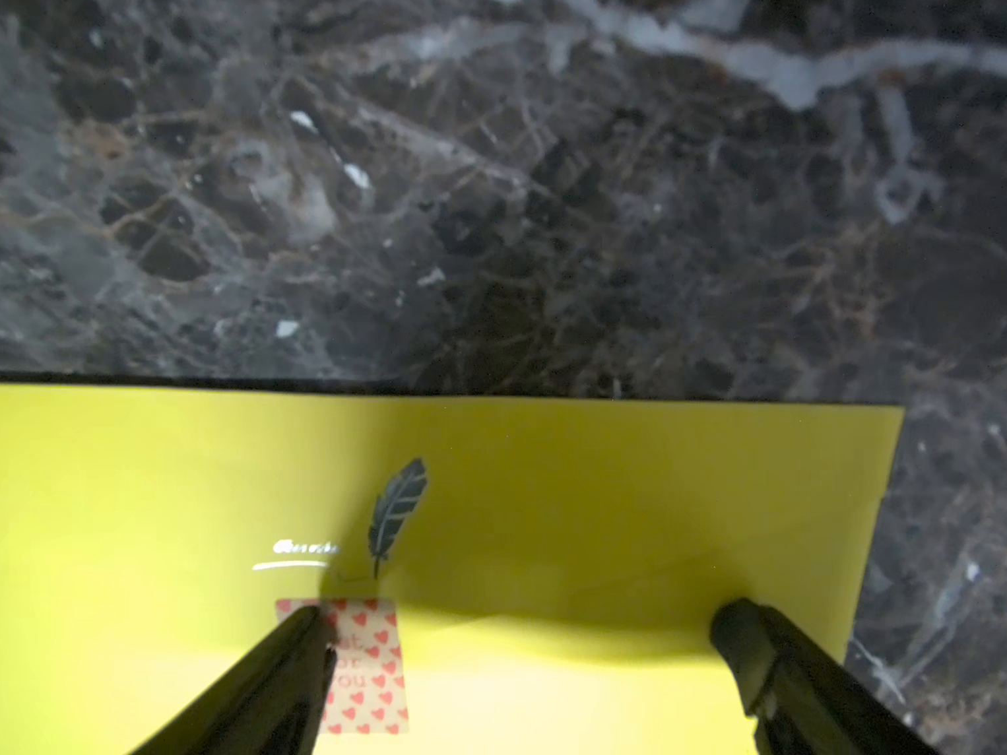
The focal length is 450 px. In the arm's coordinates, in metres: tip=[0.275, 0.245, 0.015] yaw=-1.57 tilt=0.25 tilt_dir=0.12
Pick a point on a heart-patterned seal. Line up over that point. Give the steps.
Heart-patterned seal: at (375, 669)
Spot straight below the gripper: (532, 620)
Gap right in the image ~ -0.035 m
Gap up in the image ~ -0.013 m
Image right, in the arm's axes = (cos(yaw), sin(yaw)) = (cos(-1.57), sin(-1.57)) = (0.001, -1.000)
Image up, in the arm's axes = (-sin(yaw), cos(yaw)) = (1.000, 0.001)
Move = gap right * image right + gap up * image up = -0.035 * (0.001, -1.000) + (-0.013) * (1.000, 0.001) = (-0.013, 0.035) m
Target = tip + move = (0.275, 0.245) + (-0.013, 0.035) = (0.262, 0.280) m
Distance to move = sqrt((-0.013)**2 + 0.035**2) = 0.037 m
Lined up before moving (within 0.02 m)? 0.037 >= 0.02, so no
